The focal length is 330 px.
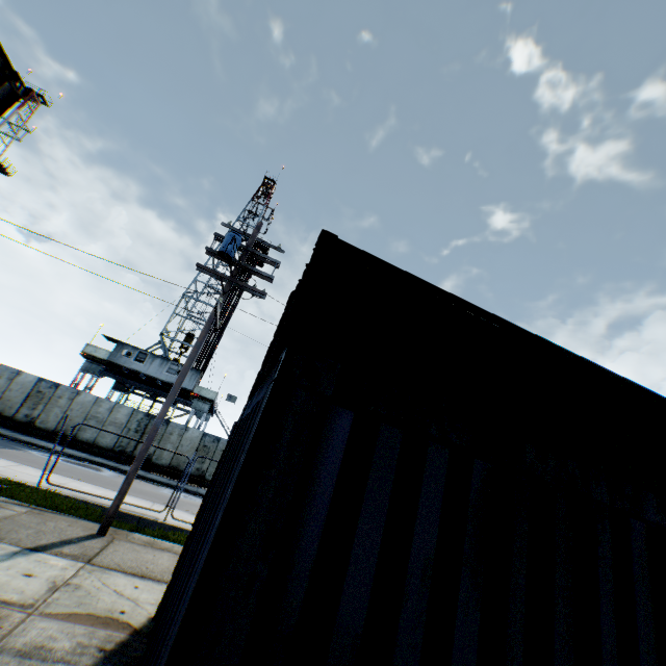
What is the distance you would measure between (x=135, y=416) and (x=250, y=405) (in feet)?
79.2

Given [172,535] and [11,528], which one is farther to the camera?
[172,535]

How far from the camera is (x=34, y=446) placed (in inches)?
722

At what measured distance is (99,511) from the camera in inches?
381

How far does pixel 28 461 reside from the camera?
14172 mm

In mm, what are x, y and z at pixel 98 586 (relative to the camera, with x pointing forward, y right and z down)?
(5391, -3799, 4102)

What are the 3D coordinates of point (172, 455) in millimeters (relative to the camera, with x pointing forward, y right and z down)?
(22953, -11082, 8428)

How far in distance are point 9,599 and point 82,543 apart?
2880 mm

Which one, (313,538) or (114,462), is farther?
(114,462)

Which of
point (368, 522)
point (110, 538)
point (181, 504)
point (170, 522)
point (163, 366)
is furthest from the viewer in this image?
point (163, 366)

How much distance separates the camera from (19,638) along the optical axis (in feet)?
12.2

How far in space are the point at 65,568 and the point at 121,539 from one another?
2468 millimetres

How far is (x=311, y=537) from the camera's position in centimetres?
149

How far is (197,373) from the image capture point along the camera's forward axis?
93.6 feet

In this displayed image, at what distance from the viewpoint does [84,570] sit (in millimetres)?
5762

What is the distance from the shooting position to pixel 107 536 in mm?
7770

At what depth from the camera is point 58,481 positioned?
11.5 m

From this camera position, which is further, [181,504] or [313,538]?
[181,504]

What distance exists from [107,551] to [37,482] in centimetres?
582

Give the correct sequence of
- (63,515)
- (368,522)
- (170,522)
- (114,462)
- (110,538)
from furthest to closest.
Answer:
(114,462) > (170,522) > (63,515) > (110,538) > (368,522)

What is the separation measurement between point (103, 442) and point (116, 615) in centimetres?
2122

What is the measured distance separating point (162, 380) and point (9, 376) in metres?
9.14

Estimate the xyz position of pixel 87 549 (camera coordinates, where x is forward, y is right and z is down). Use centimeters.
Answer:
(666, -490, 434)
